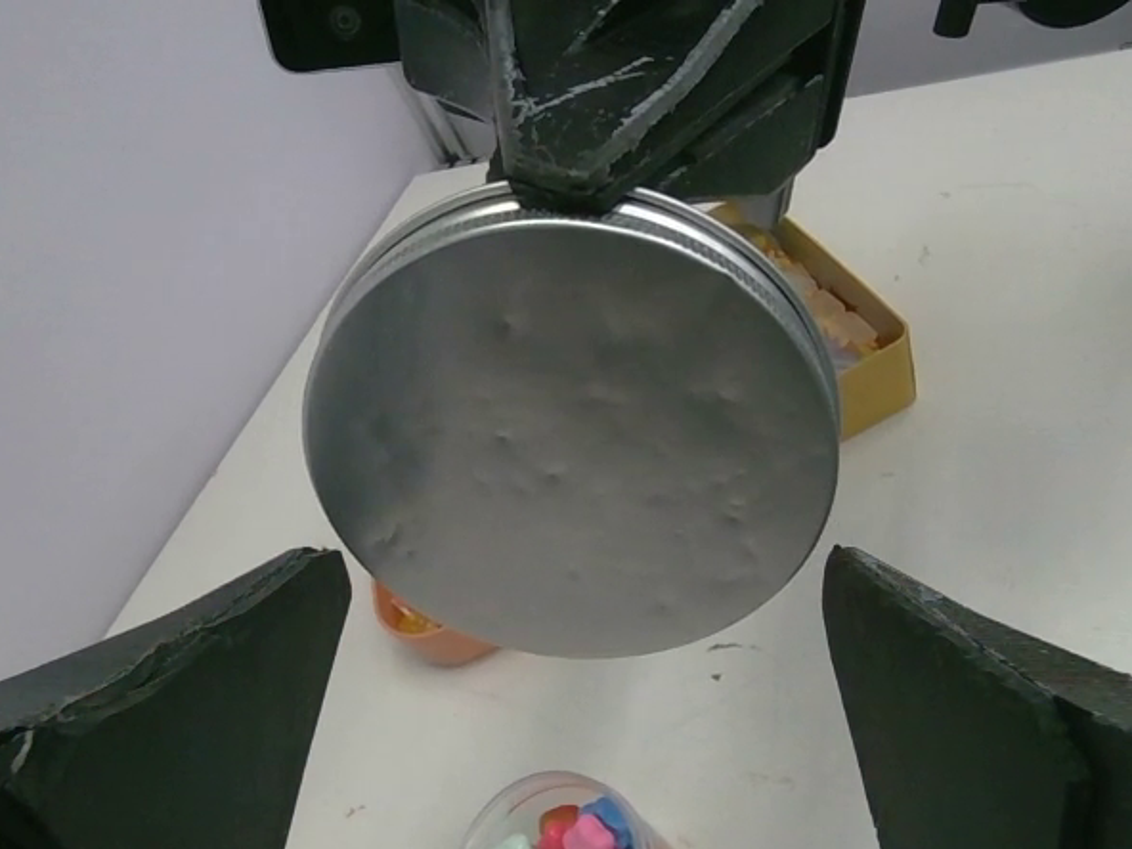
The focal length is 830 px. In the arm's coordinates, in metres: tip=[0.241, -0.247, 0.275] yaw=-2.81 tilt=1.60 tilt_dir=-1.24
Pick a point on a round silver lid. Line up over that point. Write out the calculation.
Round silver lid: pixel (572, 402)
Spot straight below the gripper: (578, 570)
Gap right in the picture ≈ 0.011 m
Gap up in the picture ≈ 0.002 m
Picture right, in the arm's axes = (cos(yaw), sin(yaw)) = (cos(-2.81), sin(-2.81)) = (-0.946, -0.326)
Picture up, in the arm's axes = (-sin(yaw), cos(yaw)) = (0.326, -0.946)
Move = gap right × picture right + gap up × picture up = 0.011 × (-0.946, -0.326) + 0.002 × (0.326, -0.946) = (-0.010, -0.005) m
Goal = tip + move = (0.241, -0.247) + (-0.010, -0.005) = (0.231, -0.252) m
Length of the move = √((-0.010)² + (-0.005)²) = 0.011 m
Lined up before moving (within 0.02 m)? 0.011 < 0.02, so yes
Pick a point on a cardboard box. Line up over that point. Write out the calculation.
Cardboard box: pixel (876, 383)
Spot straight below the gripper: (578, 570)
Gap right in the picture ≈ 0.088 m
Gap up in the picture ≈ 0.245 m
Picture right, in the arm's axes = (cos(yaw), sin(yaw)) = (cos(-2.81), sin(-2.81)) = (-0.946, -0.326)
Picture up, in the arm's axes = (-sin(yaw), cos(yaw)) = (0.326, -0.946)
Move = gap right × picture right + gap up × picture up = 0.088 × (-0.946, -0.326) + 0.245 × (0.326, -0.946) = (-0.003, -0.260) m
Goal = tip + move = (0.241, -0.247) + (-0.003, -0.260) = (0.238, -0.507) m
Length of the move = √((-0.003)² + (-0.260)²) = 0.260 m
Lined up before moving (within 0.02 m)? 0.260 ≥ 0.02, so no
